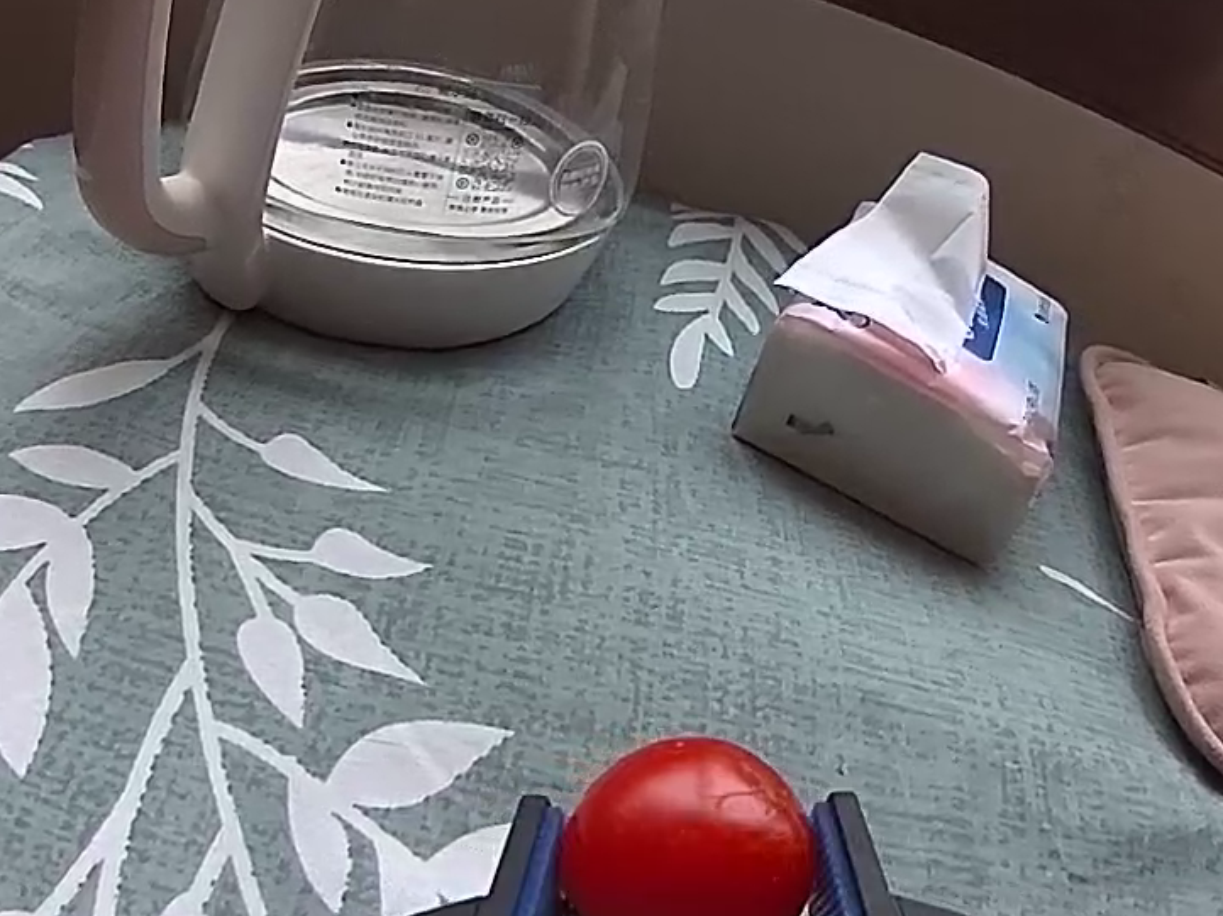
Operator: Would the tissue pack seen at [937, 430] be in the half of this photo touching the neighbouring image if the neighbour went on the left?
a. no
b. yes
Robot: a.
Operator: If the camera moved only as far as the red tomato seen at [683, 859] is away, would it still fall short of the tissue pack?
a. no
b. yes
Robot: b.
Operator: If only a small saucer is free to put one down on, which would fit on it less easily, the red tomato seen at [683, 859] or the tissue pack?
a. the red tomato
b. the tissue pack
Robot: b.
Operator: Held up at the same distance, which would hide a larger area of the wall behind it, the red tomato seen at [683, 859] or the tissue pack?
a. the red tomato
b. the tissue pack
Robot: b.
Operator: If the image were flipped left-to-right, on which side of the red tomato seen at [683, 859] would the tissue pack be, right or left?
a. right
b. left
Robot: b.
Operator: With y growing downward, would a filter keeping objects whose y is smaller than the y of the tissue pack keep the red tomato seen at [683, 859]?
a. yes
b. no
Robot: b.
